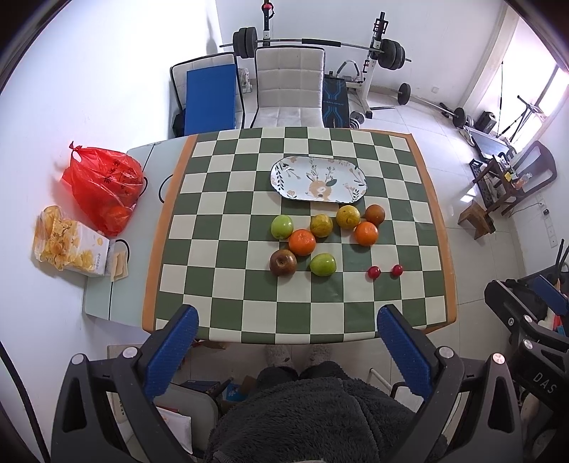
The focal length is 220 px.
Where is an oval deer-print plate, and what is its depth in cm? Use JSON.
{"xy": [318, 178], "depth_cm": 60.4}
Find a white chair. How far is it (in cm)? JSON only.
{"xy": [290, 89], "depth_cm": 106.7}
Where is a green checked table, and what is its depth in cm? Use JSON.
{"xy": [227, 249], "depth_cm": 53.7}
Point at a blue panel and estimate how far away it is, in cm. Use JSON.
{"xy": [210, 97], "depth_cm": 94.5}
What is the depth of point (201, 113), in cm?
97.7
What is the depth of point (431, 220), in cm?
56.6
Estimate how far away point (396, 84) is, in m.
1.81
